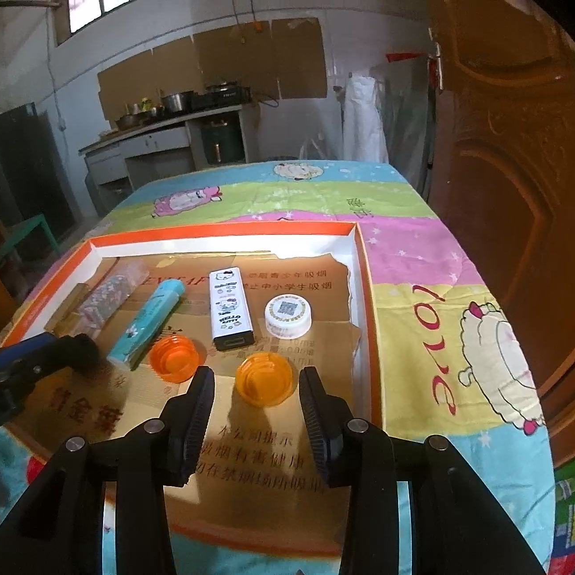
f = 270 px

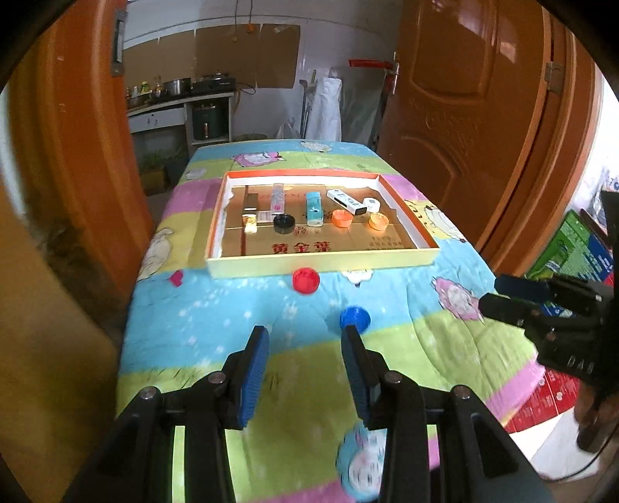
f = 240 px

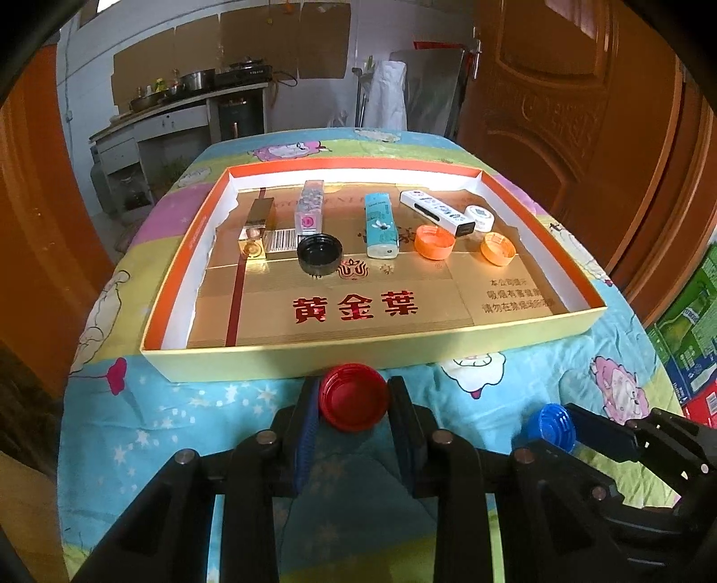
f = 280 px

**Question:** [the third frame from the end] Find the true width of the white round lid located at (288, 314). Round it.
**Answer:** About 3 cm

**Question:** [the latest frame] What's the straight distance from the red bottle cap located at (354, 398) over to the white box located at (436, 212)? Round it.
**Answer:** About 18 cm

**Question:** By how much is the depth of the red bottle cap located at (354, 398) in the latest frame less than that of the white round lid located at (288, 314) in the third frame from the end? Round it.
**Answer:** 5 cm

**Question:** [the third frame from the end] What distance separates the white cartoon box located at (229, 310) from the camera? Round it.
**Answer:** About 18 cm

